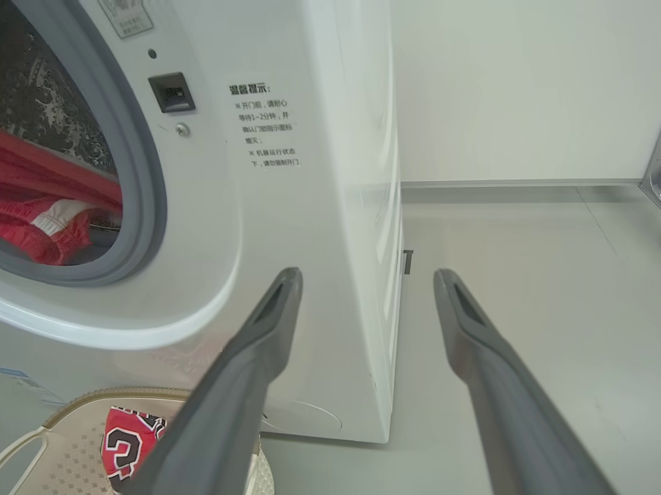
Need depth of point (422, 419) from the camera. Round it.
47cm.
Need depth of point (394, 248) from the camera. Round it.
54cm.
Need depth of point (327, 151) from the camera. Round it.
19cm.
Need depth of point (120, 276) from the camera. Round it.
32cm.
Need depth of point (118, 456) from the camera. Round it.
37cm.
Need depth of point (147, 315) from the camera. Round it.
36cm.
